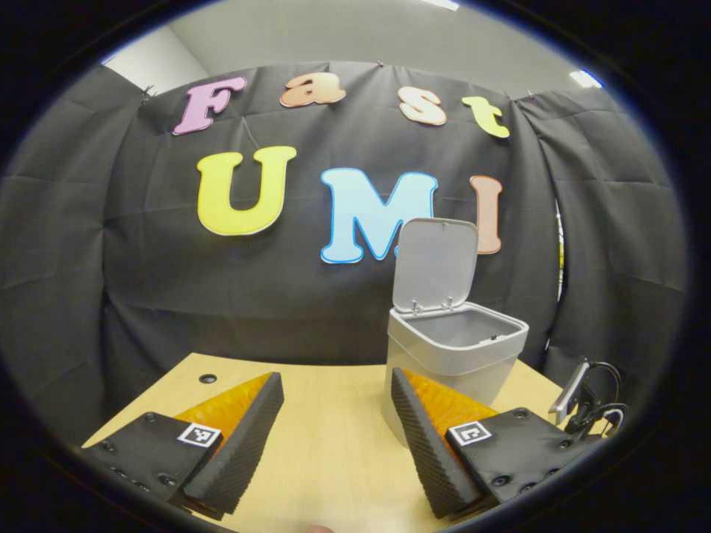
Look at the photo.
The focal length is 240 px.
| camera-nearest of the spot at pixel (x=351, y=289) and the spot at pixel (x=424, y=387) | The spot at pixel (x=424, y=387) |
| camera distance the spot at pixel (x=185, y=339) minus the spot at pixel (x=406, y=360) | 29.8 cm |
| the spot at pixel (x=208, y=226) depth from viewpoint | 67.5 cm |
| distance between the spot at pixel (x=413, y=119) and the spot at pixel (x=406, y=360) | 96.2 cm |
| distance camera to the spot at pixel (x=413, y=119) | 77.4 cm |
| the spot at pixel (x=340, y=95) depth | 72.6 cm |
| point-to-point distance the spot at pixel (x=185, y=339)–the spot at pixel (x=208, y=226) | 48.9 cm |
